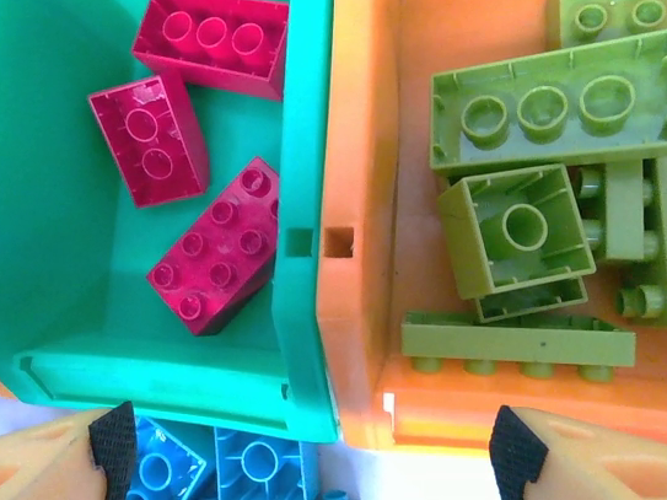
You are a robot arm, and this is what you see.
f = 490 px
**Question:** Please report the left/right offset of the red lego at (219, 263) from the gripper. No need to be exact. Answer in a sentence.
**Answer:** The sideways correction needed to align the end effector with the red lego at (219, 263) is 0.03 metres to the left.

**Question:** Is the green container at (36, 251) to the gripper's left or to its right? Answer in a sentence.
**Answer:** Relative to the gripper, the green container at (36, 251) is on the left.

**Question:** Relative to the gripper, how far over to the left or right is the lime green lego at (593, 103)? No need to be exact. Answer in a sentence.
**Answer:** The left/right gap between the gripper fingers and the lime green lego at (593, 103) measures 0.08 metres to the right.

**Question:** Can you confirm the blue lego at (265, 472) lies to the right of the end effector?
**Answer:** no

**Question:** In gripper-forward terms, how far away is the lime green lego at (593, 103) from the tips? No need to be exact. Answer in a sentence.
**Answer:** The along-axis distance from the fingertips to the lime green lego at (593, 103) works out to 0.07 metres.

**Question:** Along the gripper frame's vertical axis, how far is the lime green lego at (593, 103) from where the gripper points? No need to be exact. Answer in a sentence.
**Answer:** The up/down move of the end effector in its own frame that lines it up with the lime green lego at (593, 103) is 0.05 metres up.

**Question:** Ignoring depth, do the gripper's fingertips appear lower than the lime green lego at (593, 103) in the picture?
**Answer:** Yes.

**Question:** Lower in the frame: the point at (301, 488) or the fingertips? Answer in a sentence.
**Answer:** In the frame, the point at (301, 488) appears lower than the fingertips.

